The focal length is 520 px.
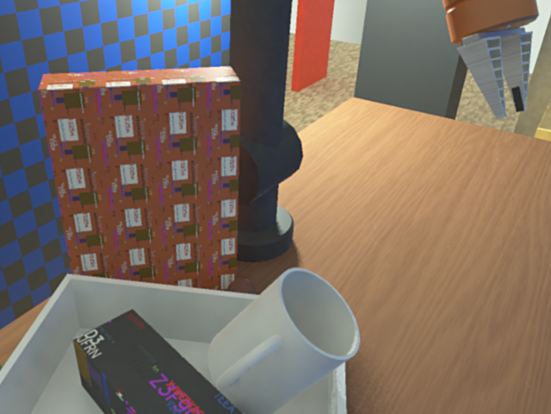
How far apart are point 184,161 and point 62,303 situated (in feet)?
0.648

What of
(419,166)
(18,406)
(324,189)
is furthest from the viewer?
(419,166)

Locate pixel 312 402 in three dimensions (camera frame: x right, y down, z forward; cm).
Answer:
(3.6, 19.6, 52.5)

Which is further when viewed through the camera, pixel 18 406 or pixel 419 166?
pixel 419 166

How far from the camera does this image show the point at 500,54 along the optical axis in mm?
471

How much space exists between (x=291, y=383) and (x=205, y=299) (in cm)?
16.0

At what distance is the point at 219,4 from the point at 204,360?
1023mm

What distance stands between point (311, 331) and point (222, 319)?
0.380 ft

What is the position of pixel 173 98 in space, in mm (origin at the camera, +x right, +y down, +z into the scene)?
(-101, -107, 509)

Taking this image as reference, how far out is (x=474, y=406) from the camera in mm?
540

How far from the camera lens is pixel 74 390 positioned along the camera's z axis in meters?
0.516

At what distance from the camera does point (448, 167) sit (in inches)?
40.00

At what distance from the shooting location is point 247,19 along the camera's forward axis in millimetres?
580

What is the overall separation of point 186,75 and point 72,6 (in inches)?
21.94

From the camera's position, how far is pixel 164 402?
1.426ft

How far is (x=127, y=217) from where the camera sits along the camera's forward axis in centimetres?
56.2

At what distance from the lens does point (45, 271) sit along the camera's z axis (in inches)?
42.37

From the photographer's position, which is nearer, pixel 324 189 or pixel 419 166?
pixel 324 189

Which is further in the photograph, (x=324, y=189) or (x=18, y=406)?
(x=324, y=189)

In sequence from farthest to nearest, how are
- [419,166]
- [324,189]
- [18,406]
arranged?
[419,166], [324,189], [18,406]

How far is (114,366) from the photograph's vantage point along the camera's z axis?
1.518 feet

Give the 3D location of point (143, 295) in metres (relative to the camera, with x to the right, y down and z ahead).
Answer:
(-0.143, 0.096, 0.556)

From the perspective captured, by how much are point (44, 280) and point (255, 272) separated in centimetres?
60.3
